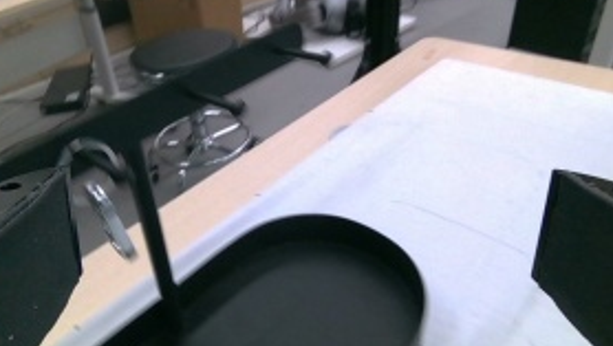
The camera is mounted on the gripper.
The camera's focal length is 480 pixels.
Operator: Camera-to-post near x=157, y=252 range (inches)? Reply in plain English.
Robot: 11.1 in from the camera.
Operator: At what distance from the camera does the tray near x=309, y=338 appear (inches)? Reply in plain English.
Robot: Somewhere near 13.2 in.
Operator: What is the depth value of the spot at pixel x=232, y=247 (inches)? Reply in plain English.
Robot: I'd say 14.7 in.
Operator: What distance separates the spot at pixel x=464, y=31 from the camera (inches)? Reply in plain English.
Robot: The depth is 105.2 in.
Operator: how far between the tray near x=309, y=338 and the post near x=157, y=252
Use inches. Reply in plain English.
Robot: Straight line: 4.9 in.
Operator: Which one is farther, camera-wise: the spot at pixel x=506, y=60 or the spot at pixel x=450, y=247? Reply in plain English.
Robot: The spot at pixel x=506, y=60, I'd say.
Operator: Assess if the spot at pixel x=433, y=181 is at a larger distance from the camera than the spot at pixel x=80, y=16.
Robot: no
